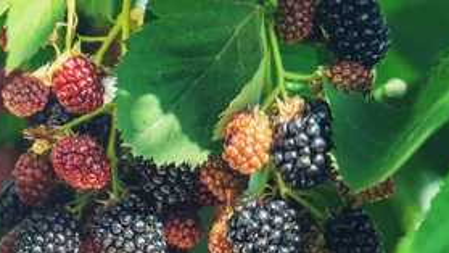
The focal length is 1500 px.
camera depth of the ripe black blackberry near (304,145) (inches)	18
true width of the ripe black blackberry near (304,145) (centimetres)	2
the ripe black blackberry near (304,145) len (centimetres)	3
